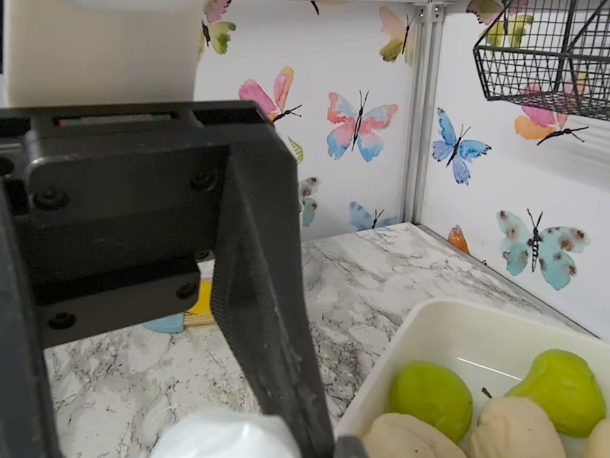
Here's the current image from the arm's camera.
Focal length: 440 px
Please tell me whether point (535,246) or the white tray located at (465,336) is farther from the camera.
point (535,246)
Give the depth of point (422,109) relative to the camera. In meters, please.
around 0.816 m
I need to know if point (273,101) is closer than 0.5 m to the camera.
no
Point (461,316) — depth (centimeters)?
around 48.9 cm
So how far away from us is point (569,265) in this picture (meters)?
around 0.616 m
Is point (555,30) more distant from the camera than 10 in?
yes
